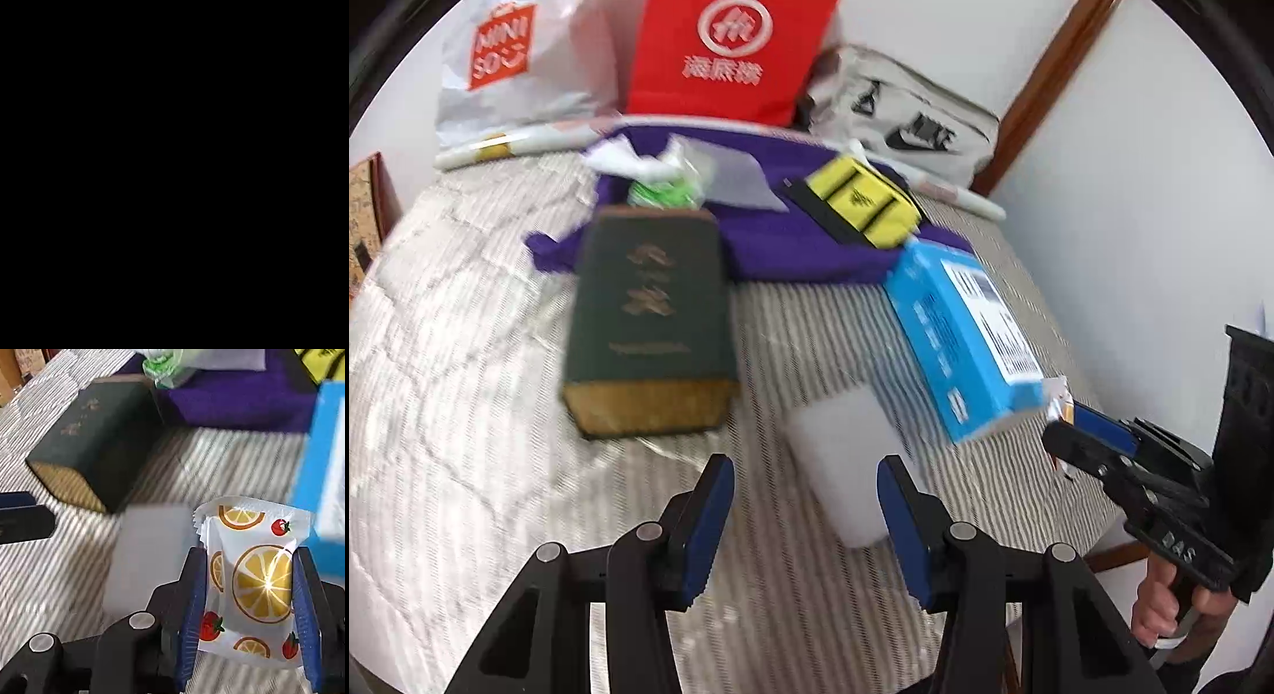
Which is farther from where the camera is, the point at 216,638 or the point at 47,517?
the point at 47,517

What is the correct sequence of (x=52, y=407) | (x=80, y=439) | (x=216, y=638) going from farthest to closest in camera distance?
(x=52, y=407) → (x=80, y=439) → (x=216, y=638)

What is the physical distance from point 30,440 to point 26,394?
0.160m

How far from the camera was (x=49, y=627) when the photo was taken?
253 mm

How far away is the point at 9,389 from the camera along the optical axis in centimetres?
95.3

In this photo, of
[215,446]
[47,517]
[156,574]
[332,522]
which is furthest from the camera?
[215,446]

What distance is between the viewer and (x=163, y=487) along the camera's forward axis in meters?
0.290

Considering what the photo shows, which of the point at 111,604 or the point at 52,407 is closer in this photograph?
the point at 111,604

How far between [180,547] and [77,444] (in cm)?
12.1

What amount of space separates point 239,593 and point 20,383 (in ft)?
3.602

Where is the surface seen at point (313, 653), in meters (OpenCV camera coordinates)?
(0.031, 0.032, 0.070)

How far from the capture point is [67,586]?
0.882 feet

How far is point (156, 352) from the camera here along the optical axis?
0.346 meters

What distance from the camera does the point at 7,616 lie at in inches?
10.77

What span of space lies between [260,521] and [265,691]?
12.0cm

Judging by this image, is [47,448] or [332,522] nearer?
[332,522]

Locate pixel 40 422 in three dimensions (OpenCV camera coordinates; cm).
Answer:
(-19.3, -13.0, 43.9)

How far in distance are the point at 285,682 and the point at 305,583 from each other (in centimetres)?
11.9

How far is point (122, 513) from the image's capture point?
11.40 inches

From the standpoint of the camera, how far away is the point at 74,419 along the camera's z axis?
284 mm

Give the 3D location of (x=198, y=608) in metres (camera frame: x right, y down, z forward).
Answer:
(0.007, 0.026, 0.098)

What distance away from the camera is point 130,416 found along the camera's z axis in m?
0.279

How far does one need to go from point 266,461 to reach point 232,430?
53mm
